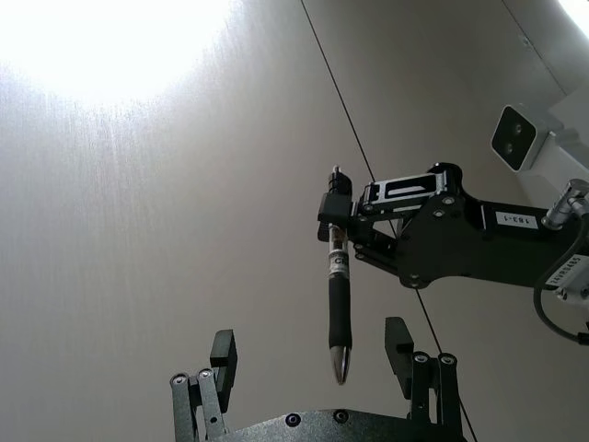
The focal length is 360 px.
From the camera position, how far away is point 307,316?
1.545ft

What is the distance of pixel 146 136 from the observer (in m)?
0.501

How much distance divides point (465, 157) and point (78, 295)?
726mm

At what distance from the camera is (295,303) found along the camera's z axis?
0.473 meters

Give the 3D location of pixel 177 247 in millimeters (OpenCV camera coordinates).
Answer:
(-147, 39, 447)

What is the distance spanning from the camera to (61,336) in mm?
355

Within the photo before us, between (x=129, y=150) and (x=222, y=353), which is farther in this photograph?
(x=129, y=150)

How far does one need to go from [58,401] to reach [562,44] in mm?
1240

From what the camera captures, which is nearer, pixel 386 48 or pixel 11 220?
pixel 11 220

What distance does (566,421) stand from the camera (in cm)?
58.0

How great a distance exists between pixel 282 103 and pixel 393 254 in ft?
1.529

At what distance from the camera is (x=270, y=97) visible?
24.71 inches

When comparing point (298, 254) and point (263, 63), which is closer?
point (298, 254)

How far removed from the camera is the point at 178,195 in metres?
0.479

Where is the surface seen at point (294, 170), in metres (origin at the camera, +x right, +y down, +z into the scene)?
(-0.002, -0.070, 0.575)

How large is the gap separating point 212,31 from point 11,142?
37.9 cm

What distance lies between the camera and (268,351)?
428 mm

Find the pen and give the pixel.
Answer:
[340, 308]
